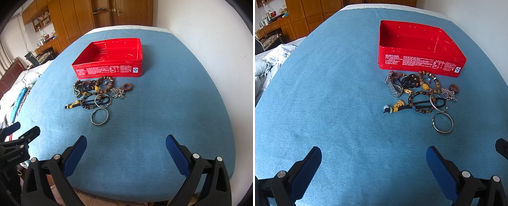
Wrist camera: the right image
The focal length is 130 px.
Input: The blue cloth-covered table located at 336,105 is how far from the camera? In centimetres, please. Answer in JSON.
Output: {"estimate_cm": 25.4}
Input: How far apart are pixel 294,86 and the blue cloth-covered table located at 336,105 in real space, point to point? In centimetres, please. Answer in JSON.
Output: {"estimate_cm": 15.3}
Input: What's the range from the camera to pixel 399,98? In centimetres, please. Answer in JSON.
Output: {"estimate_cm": 27.4}
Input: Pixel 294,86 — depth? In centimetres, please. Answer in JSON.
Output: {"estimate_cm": 28.6}
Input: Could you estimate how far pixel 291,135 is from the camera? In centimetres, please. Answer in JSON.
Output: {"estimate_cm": 20.7}
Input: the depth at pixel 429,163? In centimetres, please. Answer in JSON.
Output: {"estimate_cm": 9.6}
